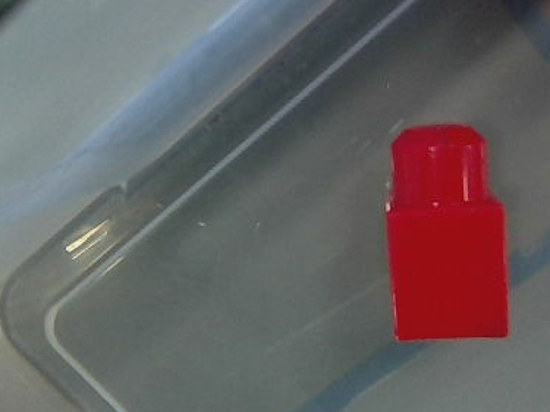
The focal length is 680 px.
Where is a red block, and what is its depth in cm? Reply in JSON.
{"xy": [445, 216], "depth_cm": 17.8}
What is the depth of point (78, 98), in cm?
13.9
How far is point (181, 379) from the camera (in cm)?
23.2
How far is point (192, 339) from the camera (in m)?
0.228
